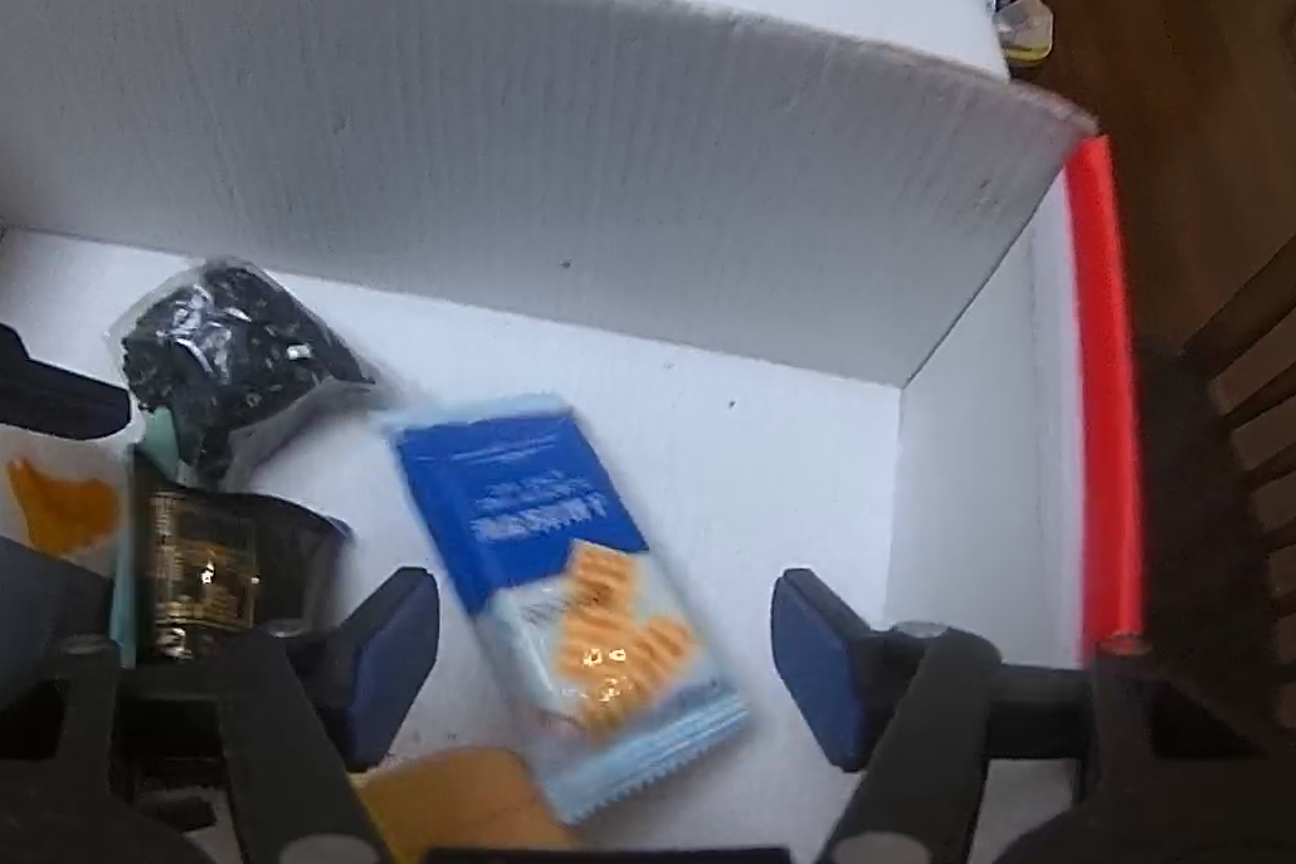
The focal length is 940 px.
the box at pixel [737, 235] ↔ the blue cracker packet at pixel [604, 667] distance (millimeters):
96
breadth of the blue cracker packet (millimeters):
41
